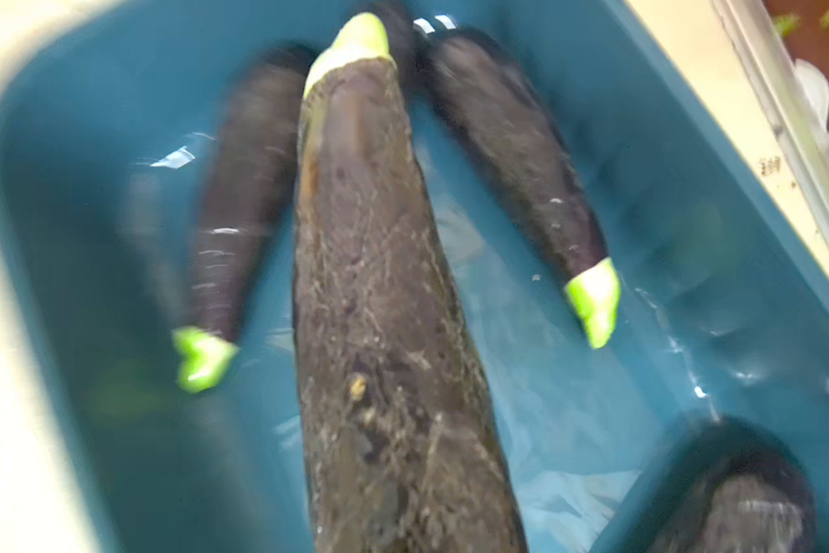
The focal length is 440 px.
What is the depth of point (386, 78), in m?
0.105
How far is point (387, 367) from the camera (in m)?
0.070
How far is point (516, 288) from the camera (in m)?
0.222
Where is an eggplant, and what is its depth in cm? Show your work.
Position in the image: (487, 107)
Endpoints: (439, 31), (618, 301)
Size in the image = √((618 - 439)² + (301 - 31)²) = 324 px
Real size ≈ 15.0 cm
Distance from the camera = focal length × real size / size in the image = 440 × 15.0 / 324 = 20.4 cm
